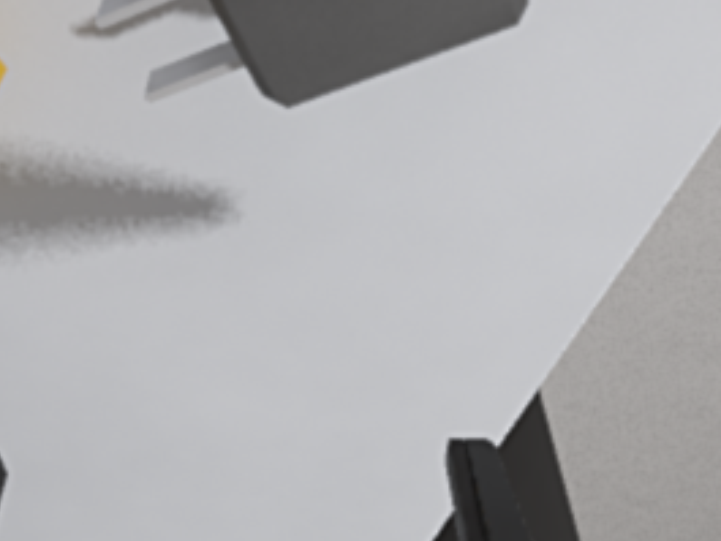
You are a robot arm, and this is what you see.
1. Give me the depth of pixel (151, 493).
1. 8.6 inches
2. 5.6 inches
1
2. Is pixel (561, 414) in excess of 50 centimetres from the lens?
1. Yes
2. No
1
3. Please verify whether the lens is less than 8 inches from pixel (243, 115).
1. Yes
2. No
1
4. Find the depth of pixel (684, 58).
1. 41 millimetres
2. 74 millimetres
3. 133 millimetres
3
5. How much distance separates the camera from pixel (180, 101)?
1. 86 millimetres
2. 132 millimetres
2
